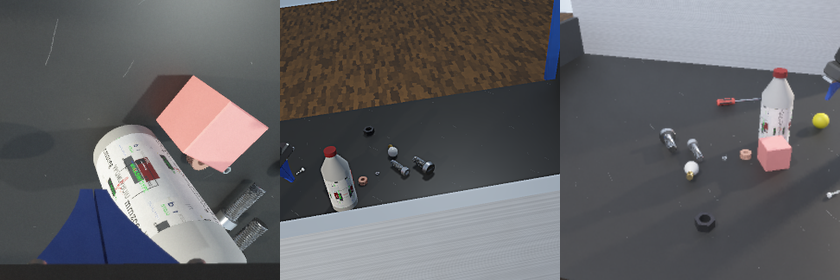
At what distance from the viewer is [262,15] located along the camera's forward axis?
24.7cm

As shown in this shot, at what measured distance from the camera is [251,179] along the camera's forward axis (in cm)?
38.8

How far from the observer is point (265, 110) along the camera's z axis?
31.9cm

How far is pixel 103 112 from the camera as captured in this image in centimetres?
24.4

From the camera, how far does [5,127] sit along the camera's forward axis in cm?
21.4

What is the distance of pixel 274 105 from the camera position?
1.049 feet

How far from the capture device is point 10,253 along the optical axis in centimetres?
31.3

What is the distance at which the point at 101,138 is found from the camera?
26.1 cm
